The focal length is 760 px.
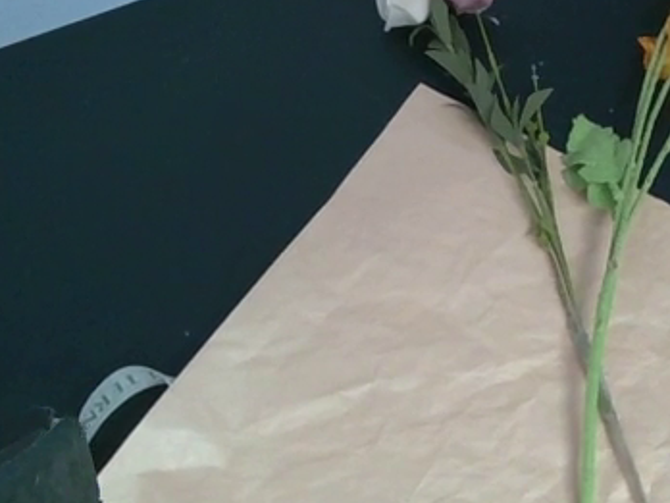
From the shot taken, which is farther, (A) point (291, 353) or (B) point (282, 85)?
(B) point (282, 85)

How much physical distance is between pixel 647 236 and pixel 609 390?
0.352 feet

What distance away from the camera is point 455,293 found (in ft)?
1.407

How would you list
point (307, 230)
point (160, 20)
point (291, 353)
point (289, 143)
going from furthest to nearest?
point (160, 20) > point (289, 143) > point (307, 230) > point (291, 353)

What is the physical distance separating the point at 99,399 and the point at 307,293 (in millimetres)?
117

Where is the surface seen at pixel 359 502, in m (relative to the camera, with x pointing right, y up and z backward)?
(0.013, -0.121, -0.372)

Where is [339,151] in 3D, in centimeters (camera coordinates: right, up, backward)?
(0.4, 6.4, -48.1)

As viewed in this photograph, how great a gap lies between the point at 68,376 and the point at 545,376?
250 millimetres

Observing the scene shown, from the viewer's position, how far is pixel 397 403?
397 millimetres

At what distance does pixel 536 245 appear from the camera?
445 mm

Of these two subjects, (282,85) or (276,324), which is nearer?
(276,324)

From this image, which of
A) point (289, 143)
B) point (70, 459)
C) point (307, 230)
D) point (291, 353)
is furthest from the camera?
point (289, 143)

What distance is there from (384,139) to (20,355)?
0.789 feet

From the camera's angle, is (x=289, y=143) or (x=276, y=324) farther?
(x=289, y=143)

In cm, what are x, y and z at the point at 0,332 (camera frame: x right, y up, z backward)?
(-17.4, -4.2, -42.4)

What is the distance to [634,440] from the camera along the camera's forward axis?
38.2cm

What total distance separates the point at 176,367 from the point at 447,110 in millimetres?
235

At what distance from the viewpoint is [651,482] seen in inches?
14.56

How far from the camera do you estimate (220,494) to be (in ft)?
1.227

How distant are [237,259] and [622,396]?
8.98 inches

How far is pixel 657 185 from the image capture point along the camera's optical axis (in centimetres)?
46.5

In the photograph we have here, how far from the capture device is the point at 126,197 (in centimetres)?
46.6

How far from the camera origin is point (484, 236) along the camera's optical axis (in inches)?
17.64
